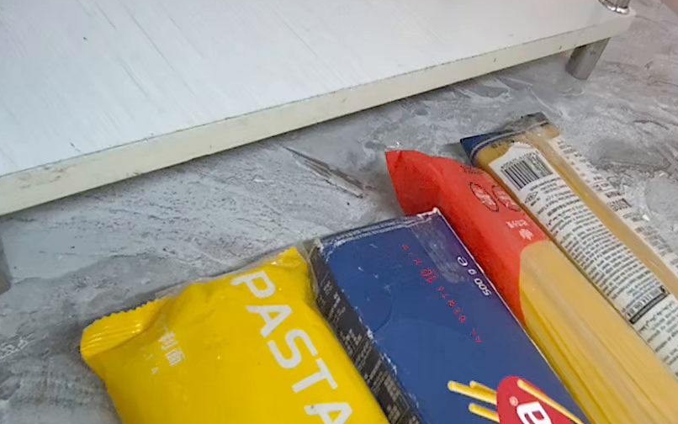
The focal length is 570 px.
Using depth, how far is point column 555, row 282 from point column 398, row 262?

About 0.084 meters, straight-line.

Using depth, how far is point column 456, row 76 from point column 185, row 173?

About 0.157 meters, straight-line.

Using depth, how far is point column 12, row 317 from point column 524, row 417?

About 0.200 meters, straight-line.

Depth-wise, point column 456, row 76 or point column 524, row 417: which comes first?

I'd say point column 524, row 417.

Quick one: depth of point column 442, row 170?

Looks like 0.292 meters.

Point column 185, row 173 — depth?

Somewhere near 0.312 meters.

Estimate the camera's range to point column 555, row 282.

Maybe 0.268 meters.

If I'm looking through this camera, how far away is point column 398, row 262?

Maybe 0.251 meters.

